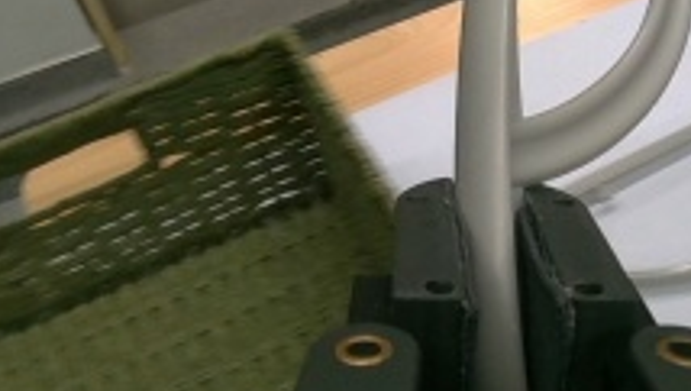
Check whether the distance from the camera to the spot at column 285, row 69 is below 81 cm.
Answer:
yes
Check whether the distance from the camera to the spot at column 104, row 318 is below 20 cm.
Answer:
no
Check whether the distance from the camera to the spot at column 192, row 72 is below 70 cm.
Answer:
yes
